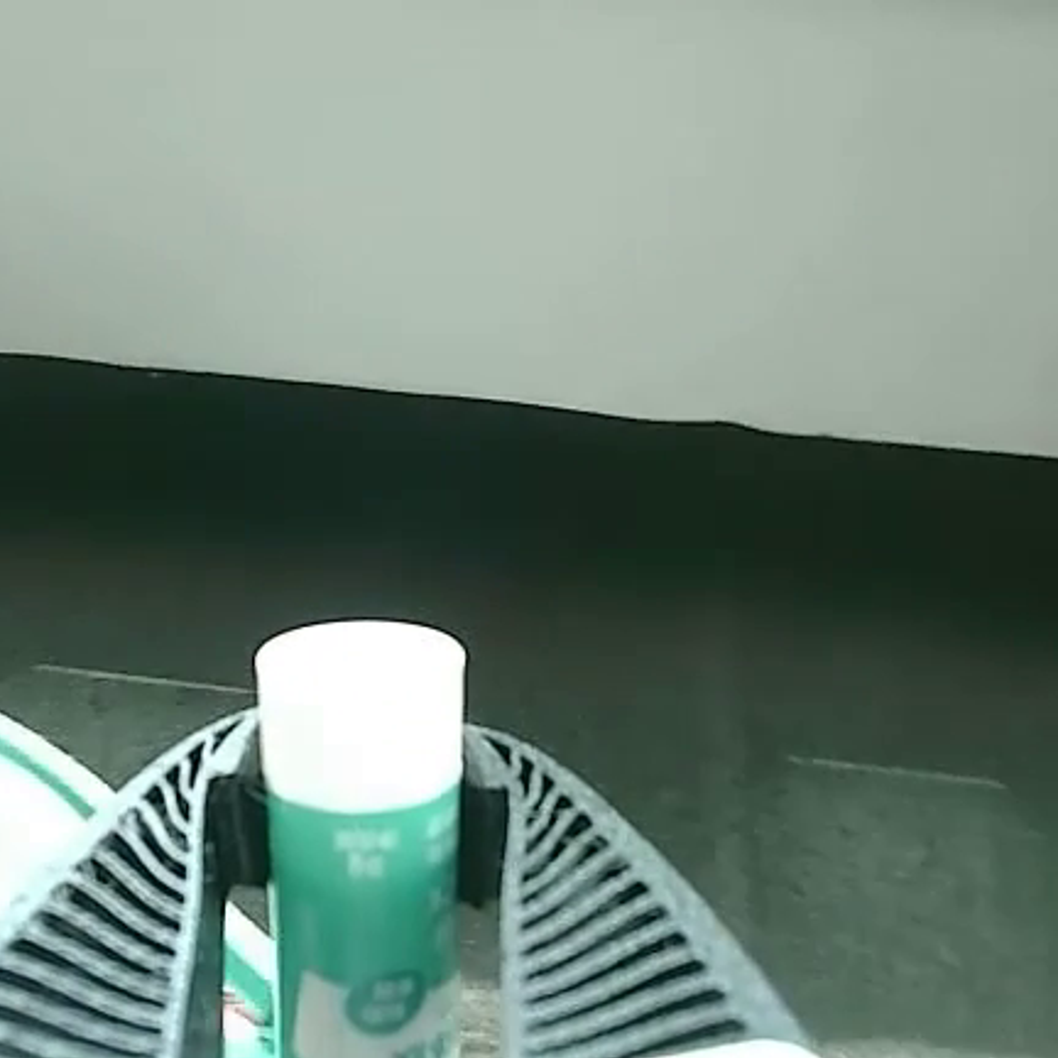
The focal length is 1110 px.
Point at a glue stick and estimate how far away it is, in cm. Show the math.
Position in the image: (366, 931)
Opposite edges: (270, 897), (456, 897)
Size in the image = 456 - 270 = 186 px
Physical size ≈ 2.0 cm
Distance from the camera = focal length × physical size / size in the image = 1110 × 2.0 / 186 = 11.9 cm
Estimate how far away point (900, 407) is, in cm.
48.3
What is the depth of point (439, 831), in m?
0.12
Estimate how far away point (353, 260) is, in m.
0.46
